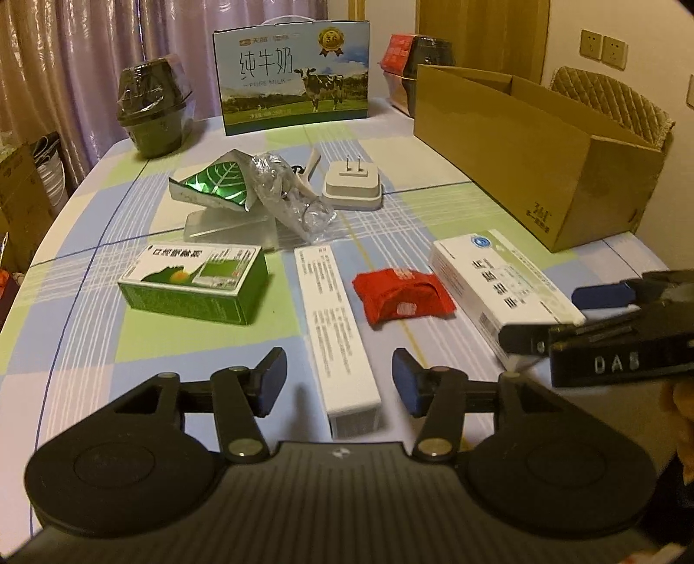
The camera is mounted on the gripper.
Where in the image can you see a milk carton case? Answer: (295, 74)
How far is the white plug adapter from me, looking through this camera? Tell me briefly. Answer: About 32.3 centimetres from the camera.
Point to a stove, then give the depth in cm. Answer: I don't see a stove.
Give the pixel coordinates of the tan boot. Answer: No tan boot in view, so I can't say.
